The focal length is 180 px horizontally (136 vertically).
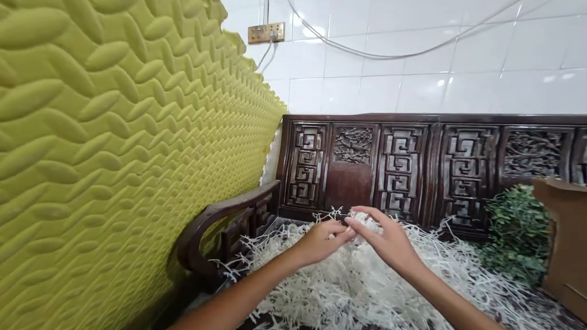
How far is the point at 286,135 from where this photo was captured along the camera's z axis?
0.826 meters

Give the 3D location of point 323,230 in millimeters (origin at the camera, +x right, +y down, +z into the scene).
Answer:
(56, 162, 356)

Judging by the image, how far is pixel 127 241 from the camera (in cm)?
21.3

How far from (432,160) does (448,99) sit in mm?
313

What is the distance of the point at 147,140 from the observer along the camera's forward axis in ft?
0.503

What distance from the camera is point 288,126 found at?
82.0 cm

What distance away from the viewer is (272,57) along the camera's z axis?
0.763 metres

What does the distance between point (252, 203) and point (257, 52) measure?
2.824 ft

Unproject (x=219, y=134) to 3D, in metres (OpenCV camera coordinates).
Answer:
(-0.135, -0.074, 0.321)

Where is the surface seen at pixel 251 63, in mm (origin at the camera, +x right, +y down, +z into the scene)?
(-74, -231, 293)

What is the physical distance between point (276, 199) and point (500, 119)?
0.939 metres

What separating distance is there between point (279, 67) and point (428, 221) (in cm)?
105.0

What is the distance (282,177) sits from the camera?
0.840 meters

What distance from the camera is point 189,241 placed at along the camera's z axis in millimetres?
357

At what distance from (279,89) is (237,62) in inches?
24.60

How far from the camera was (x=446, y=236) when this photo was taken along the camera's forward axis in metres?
0.709

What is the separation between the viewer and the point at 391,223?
32.8 centimetres

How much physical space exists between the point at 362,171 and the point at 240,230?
1.776 ft
